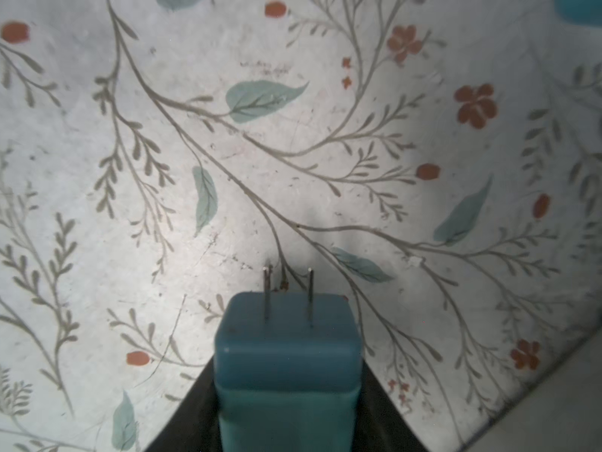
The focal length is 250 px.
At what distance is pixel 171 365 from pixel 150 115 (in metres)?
0.102

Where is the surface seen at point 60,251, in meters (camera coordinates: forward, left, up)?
(0.104, 0.104, -0.010)

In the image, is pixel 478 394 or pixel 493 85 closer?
pixel 493 85

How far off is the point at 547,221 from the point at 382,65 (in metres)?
0.091

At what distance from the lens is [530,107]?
10.3cm

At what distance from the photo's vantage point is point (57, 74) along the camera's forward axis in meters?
0.093

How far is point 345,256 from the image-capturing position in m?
0.109

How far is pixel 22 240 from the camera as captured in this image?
0.337ft

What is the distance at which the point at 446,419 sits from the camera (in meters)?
0.123

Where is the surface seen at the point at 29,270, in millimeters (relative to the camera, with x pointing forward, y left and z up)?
(105, 119, -18)

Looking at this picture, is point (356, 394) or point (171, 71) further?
point (171, 71)

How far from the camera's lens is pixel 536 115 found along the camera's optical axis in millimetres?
103

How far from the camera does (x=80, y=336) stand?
0.111m

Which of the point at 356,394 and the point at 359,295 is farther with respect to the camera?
the point at 359,295

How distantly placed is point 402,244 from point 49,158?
5.90 inches

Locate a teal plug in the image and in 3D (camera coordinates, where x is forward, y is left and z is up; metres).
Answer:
[287,352], at (0.064, 0.004, -0.030)

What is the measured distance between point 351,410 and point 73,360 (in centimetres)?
12.6

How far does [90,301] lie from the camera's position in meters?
0.108
